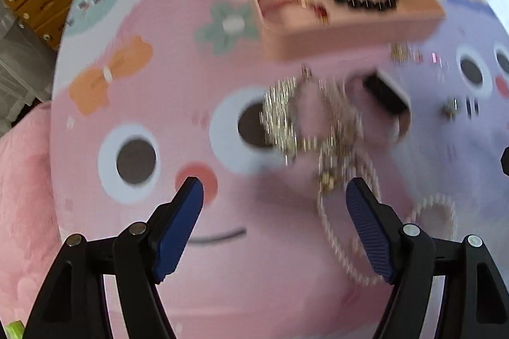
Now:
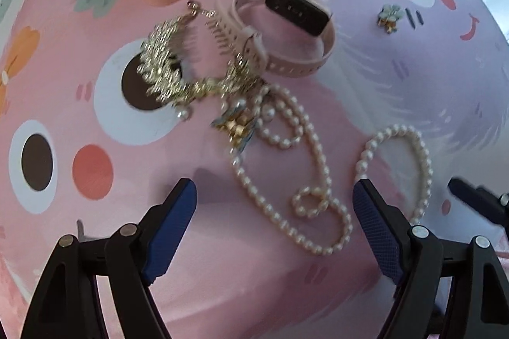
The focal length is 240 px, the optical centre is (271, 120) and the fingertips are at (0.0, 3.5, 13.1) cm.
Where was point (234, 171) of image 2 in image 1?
[317, 212]
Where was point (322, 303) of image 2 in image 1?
[347, 323]
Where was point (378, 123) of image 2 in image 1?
[425, 192]
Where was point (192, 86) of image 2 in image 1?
[301, 141]
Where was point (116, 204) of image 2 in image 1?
[212, 216]
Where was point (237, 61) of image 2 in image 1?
[337, 128]
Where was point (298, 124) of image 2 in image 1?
[370, 182]
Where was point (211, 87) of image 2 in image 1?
[315, 145]
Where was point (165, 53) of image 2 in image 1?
[284, 110]
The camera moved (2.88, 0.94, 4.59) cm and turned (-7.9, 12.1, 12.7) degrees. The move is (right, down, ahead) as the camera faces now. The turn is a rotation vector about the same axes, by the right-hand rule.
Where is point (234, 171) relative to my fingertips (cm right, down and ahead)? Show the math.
In image 1: (317, 212)
Lens distortion: too large to triangulate
Depth ≈ 13.0 cm
Right of the camera ≈ -2.1 cm
Down from the camera ≈ 2.9 cm
From the fingertips = (right, down, depth) − fingertips = (-2.1, 2.9, 13.0) − (0.0, 3.5, 13.1) = (-2.1, -0.6, -0.1) cm
Between the fingers? maybe
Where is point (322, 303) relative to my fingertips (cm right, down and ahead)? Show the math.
In image 1: (347, 323)
Lens distortion: too large to triangulate
Depth ≈ 12.0 cm
Right of the camera ≈ 3.3 cm
Down from the camera ≈ 12.0 cm
From the fingertips = (right, down, depth) − fingertips = (3.3, 12.0, 12.0) − (0.0, 3.5, 13.1) = (3.3, 8.5, -1.1) cm
Between the fingers? no
